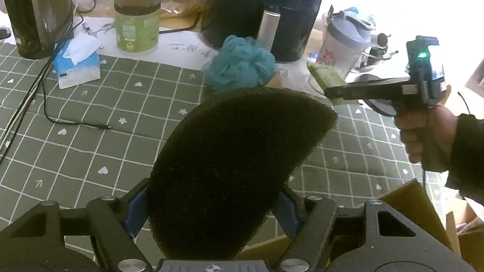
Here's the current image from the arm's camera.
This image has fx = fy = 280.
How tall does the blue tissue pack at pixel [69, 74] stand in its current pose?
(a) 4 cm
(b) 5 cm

a

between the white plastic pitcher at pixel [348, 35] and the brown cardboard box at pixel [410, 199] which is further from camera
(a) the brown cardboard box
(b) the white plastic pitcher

b

